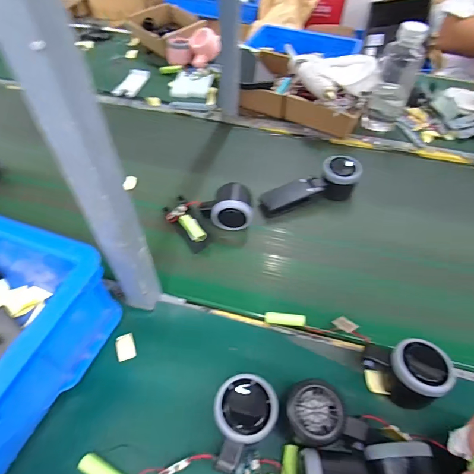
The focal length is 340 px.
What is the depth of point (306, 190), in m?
0.541
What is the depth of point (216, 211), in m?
0.500
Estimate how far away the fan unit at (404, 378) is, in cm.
36.9
